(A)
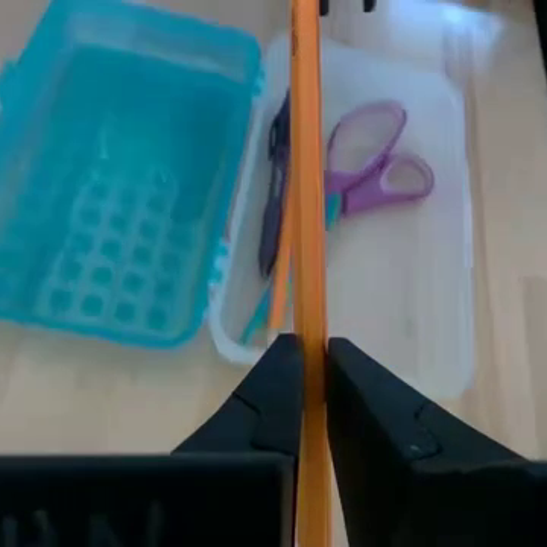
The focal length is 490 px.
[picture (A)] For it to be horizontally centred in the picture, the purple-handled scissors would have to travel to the left.
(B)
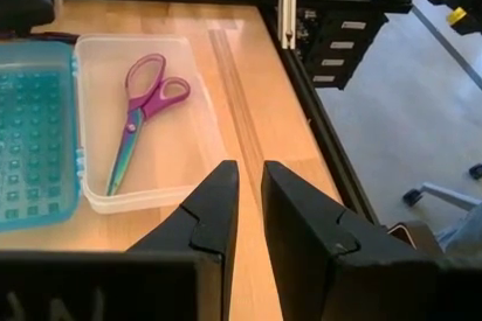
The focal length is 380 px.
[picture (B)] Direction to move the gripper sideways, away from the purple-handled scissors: right.
